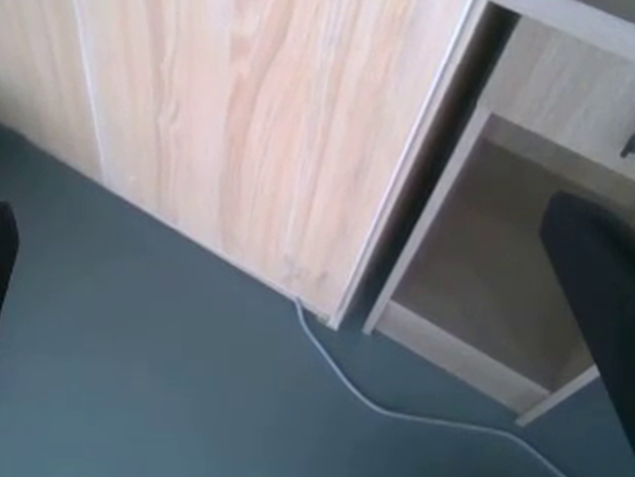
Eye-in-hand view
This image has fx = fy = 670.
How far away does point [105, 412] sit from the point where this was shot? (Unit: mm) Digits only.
998
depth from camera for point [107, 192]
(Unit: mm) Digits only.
1194
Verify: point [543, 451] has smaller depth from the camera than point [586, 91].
No.
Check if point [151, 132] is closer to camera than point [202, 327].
Yes.
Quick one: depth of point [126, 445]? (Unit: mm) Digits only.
979
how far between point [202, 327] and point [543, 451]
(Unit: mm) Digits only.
566
